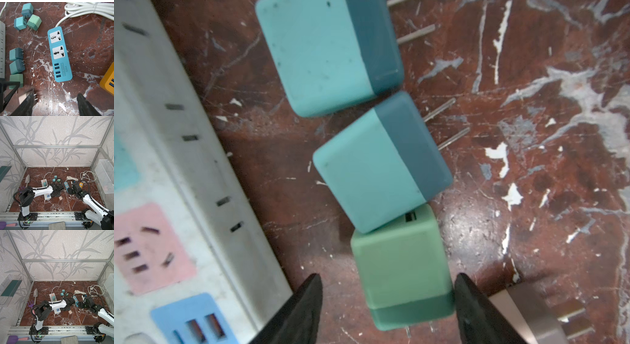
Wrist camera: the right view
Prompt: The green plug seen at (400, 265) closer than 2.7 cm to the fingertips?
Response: yes

